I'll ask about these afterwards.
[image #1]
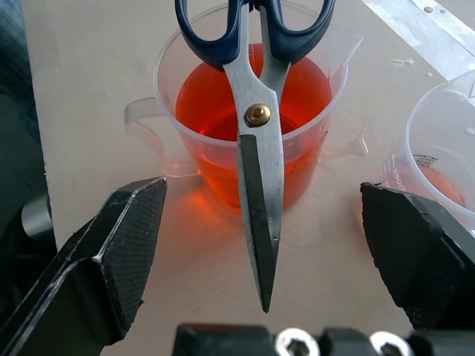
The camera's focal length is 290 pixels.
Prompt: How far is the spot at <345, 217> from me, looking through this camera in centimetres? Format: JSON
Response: {"value_cm": 19.5}

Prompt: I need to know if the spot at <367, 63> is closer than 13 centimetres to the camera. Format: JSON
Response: {"value": false}

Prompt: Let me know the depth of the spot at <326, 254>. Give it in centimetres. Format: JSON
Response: {"value_cm": 18.5}

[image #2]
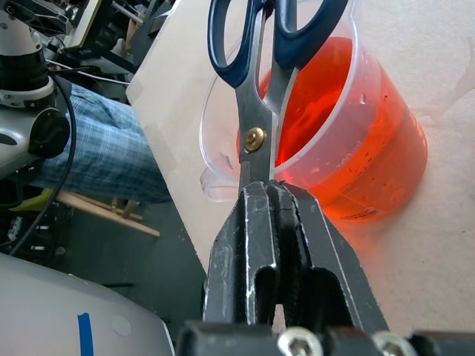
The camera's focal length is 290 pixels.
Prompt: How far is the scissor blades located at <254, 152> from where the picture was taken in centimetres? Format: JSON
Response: {"value_cm": 9.9}

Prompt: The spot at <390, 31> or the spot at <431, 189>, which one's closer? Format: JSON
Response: {"value": "spot at <431, 189>"}

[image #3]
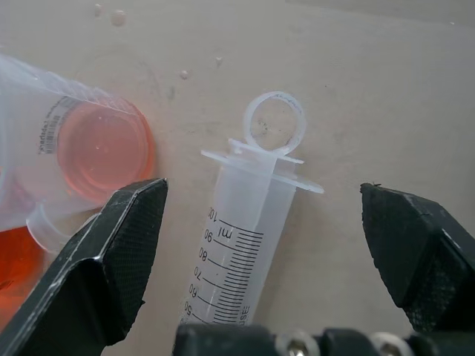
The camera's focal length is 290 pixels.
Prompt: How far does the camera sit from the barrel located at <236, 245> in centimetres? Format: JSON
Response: {"value_cm": 12.8}

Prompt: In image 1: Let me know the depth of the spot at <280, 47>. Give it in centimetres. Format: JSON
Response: {"value_cm": 11.8}

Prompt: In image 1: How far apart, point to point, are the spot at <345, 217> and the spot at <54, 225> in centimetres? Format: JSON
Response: {"value_cm": 21.0}

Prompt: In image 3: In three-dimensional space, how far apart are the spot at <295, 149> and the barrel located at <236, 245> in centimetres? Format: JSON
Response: {"value_cm": 5.3}

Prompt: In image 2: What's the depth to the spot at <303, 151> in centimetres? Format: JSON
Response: {"value_cm": 10.9}

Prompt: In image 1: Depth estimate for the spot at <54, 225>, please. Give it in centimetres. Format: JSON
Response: {"value_cm": 22.0}

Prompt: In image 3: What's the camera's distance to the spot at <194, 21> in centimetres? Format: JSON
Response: {"value_cm": 15.4}

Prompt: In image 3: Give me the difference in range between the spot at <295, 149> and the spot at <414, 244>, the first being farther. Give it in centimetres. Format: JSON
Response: {"value_cm": 7.0}

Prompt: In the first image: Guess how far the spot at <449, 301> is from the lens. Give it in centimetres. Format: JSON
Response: {"value_cm": 6.2}

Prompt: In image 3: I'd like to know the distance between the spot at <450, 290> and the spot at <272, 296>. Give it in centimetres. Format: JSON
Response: {"value_cm": 9.2}

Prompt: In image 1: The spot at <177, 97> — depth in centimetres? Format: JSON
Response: {"value_cm": 15.2}

